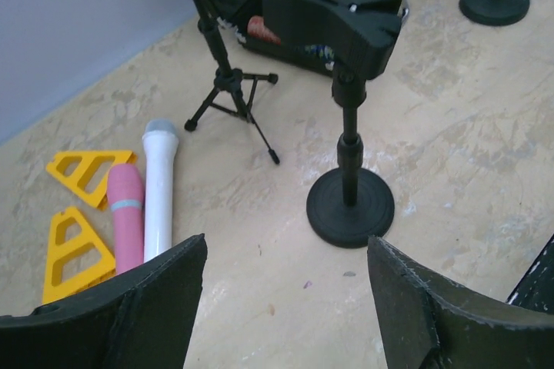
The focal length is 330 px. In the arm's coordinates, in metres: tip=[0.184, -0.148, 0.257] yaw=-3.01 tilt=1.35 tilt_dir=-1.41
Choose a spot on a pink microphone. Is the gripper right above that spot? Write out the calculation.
Pink microphone: pixel (125, 188)
Going straight down, the gripper lands at: (326, 318)
Gap right in the image ≈ -0.254 m
Gap up in the image ≈ 0.158 m
Image right, in the arm's axes = (cos(yaw), sin(yaw)) = (cos(-3.01), sin(-3.01)) = (-0.991, -0.131)
Image up, in the arm's axes = (-sin(yaw), cos(yaw)) = (0.131, -0.991)
Move = gap right * image right + gap up * image up = -0.254 * (-0.991, -0.131) + 0.158 * (0.131, -0.991) = (0.272, -0.123) m
New position = tip + move = (0.184, -0.148) + (0.272, -0.123) = (0.456, -0.271) m
Distance to move = sqrt(0.272^2 + (-0.123)^2) = 0.299 m
Lined up (within 0.02 m)? 0.299 >= 0.02, so no
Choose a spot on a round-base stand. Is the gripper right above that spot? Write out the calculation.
Round-base stand: pixel (343, 223)
Going straight down, the gripper lands at: (326, 318)
Gap right in the image ≈ 0.026 m
Gap up in the image ≈ 0.105 m
Image right, in the arm's axes = (cos(yaw), sin(yaw)) = (cos(-3.01), sin(-3.01)) = (-0.991, -0.131)
Image up, in the arm's axes = (-sin(yaw), cos(yaw)) = (0.131, -0.991)
Move = gap right * image right + gap up * image up = 0.026 * (-0.991, -0.131) + 0.105 * (0.131, -0.991) = (-0.012, -0.107) m
New position = tip + move = (0.184, -0.148) + (-0.012, -0.107) = (0.172, -0.255) m
Distance to move = sqrt((-0.012)^2 + (-0.107)^2) = 0.108 m
Lined up (within 0.02 m)? 0.108 >= 0.02, so no
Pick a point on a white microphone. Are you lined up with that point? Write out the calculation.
White microphone: pixel (159, 136)
Going straight down, the gripper lands at: (326, 318)
Gap right in the image ≈ -0.220 m
Gap up in the image ≈ 0.235 m
Image right, in the arm's axes = (cos(yaw), sin(yaw)) = (cos(-3.01), sin(-3.01)) = (-0.991, -0.131)
Image up, in the arm's axes = (-sin(yaw), cos(yaw)) = (0.131, -0.991)
Move = gap right * image right + gap up * image up = -0.220 * (-0.991, -0.131) + 0.235 * (0.131, -0.991) = (0.249, -0.204) m
New position = tip + move = (0.184, -0.148) + (0.249, -0.204) = (0.433, -0.352) m
Distance to move = sqrt(0.249^2 + (-0.204)^2) = 0.322 m
Lined up (within 0.02 m)? 0.322 >= 0.02, so no
